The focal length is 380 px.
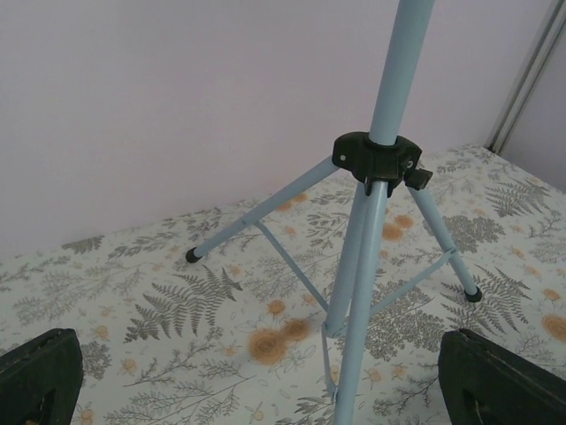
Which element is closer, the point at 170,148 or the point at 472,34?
the point at 170,148

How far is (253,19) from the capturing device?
18.46 inches

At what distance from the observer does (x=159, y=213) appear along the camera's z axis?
0.580 m

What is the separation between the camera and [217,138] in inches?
21.60

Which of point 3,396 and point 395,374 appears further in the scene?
point 395,374

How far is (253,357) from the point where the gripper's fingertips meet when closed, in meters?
0.354

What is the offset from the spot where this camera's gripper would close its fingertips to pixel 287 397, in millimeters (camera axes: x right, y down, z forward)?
(10, 155, 299)

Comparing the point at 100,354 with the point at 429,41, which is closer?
the point at 100,354

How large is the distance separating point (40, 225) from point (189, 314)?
0.245 metres

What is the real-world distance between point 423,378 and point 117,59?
19.30 inches

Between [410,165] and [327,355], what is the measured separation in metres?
0.248

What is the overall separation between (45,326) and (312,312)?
0.319 metres

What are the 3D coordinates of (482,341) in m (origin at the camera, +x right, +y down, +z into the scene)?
(0.042, 0.027, 0.085)

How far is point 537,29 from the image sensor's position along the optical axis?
2.389 feet

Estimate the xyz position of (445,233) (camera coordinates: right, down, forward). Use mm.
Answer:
(155, 20, 380)

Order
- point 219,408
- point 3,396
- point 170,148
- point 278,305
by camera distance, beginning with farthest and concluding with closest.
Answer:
1. point 170,148
2. point 278,305
3. point 219,408
4. point 3,396

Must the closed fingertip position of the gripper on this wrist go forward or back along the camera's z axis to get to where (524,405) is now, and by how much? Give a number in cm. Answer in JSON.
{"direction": "back", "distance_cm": 2.7}

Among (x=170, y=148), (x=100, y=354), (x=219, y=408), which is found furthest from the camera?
(x=170, y=148)

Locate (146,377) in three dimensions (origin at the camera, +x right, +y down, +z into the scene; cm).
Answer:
(-14.5, 17.5, 39.4)

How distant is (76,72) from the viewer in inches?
16.01

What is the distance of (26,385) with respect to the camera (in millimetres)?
70

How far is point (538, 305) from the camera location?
20.43 inches

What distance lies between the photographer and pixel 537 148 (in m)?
0.813

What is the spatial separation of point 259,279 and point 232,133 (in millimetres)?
213

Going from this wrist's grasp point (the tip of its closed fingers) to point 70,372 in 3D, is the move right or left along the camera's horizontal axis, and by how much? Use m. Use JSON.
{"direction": "left", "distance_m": 0.045}

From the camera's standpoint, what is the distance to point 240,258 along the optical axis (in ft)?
1.771

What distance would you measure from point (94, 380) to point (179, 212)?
10.96 inches
